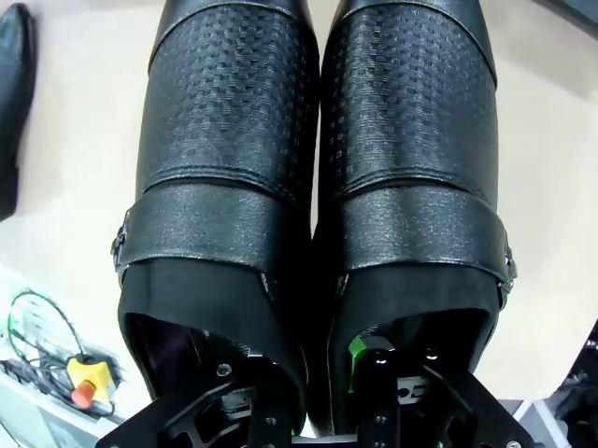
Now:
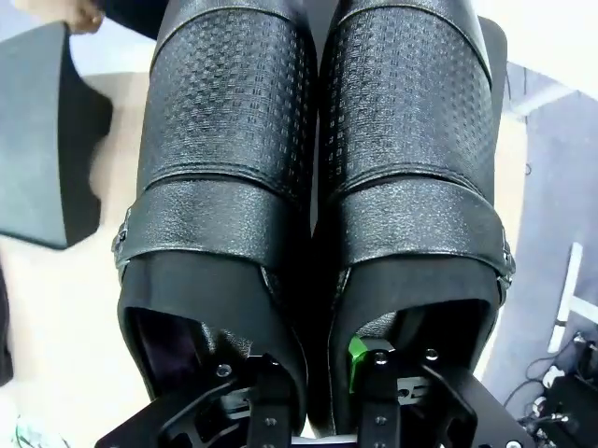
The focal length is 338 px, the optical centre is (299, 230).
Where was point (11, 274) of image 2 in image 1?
[53, 41]
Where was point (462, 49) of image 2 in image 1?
moved
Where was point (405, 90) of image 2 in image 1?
moved
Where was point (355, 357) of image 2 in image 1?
moved
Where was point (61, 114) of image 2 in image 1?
out of view
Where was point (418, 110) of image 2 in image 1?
moved
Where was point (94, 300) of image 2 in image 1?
hidden
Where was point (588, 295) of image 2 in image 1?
out of view
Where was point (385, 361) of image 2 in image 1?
on the gripper
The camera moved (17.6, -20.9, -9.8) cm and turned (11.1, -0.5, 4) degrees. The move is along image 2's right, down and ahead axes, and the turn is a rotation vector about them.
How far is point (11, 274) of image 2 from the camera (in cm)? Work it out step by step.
Match in image 1: (53, 41)
Lens distortion: too large to triangulate
Depth ≈ 39.7 cm
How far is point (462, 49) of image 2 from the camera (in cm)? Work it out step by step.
Match in image 1: it moved, so can't triangulate
Depth ≈ 10.4 cm
